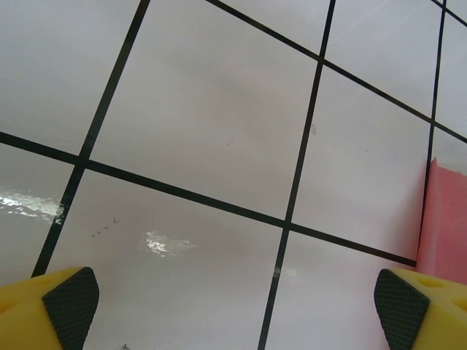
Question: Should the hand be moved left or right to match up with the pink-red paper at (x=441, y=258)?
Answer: right

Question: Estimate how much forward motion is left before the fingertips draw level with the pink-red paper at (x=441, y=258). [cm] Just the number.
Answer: 7.7

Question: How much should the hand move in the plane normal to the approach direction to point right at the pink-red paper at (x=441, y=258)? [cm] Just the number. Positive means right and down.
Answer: [13.7, 6.0]

